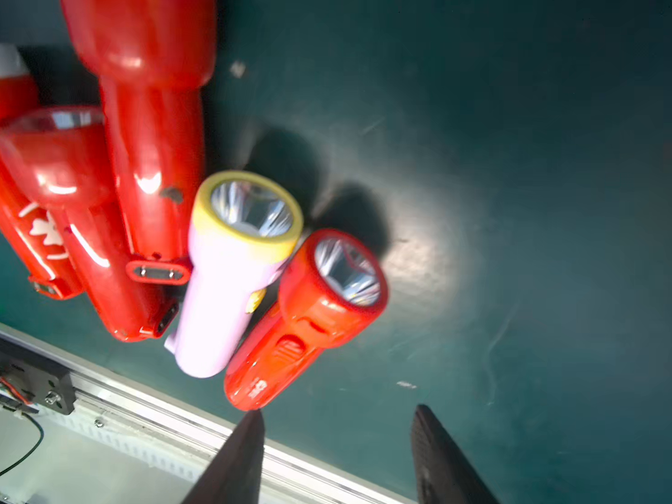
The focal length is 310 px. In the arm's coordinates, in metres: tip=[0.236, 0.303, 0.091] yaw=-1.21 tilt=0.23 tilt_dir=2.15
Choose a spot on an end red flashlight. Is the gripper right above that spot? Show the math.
End red flashlight: at (145, 42)
Going straight down, the gripper lands at: (361, 337)
Gap right in the picture: about -0.073 m
Gap up in the picture: about 0.099 m
Picture right, in the arm's axes = (cos(yaw), sin(yaw)) = (cos(-1.21), sin(-1.21)) = (0.353, -0.936)
Picture up, in the arm's axes = (-sin(yaw), cos(yaw)) = (0.936, 0.353)
Move = gap right * picture right + gap up * picture up = -0.073 * (0.353, -0.936) + 0.099 * (0.936, 0.353) = (0.067, 0.103) m
Target = tip + move = (0.236, 0.303) + (0.067, 0.103) = (0.303, 0.406) m
Distance to move = sqrt(0.067^2 + 0.103^2) = 0.123 m
Lined up (within 0.02 m)? 0.123 >= 0.02, so no
